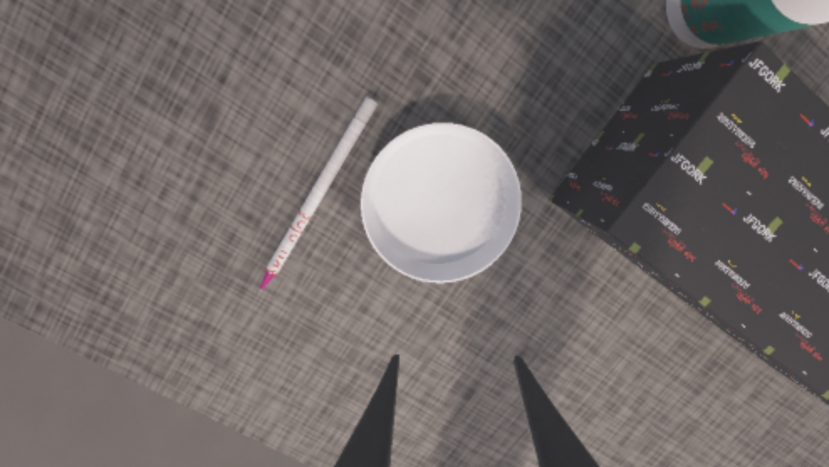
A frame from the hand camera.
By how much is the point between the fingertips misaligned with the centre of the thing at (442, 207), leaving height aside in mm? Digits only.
22
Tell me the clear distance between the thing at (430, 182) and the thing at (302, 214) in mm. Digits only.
19
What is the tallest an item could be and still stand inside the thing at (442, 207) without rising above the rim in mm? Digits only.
19
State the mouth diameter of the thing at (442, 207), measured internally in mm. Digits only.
96
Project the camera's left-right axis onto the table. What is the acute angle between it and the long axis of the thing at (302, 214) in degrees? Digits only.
57
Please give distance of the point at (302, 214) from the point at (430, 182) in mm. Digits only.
84
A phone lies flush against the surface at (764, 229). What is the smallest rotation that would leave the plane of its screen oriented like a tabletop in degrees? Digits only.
0
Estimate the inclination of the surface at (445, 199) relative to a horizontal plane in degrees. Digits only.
0
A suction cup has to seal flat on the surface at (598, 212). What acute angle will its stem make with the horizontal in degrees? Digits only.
0
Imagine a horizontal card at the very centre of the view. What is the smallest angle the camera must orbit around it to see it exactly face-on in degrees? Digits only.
14
